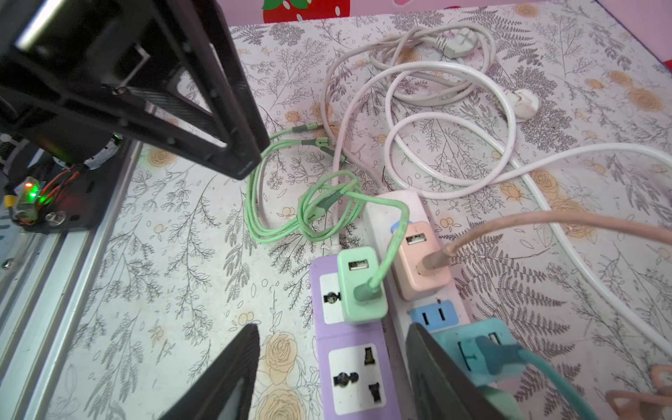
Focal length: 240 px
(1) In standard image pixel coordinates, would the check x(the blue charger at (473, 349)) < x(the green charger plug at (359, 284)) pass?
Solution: no
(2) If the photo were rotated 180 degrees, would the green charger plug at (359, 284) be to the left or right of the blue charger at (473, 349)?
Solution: right
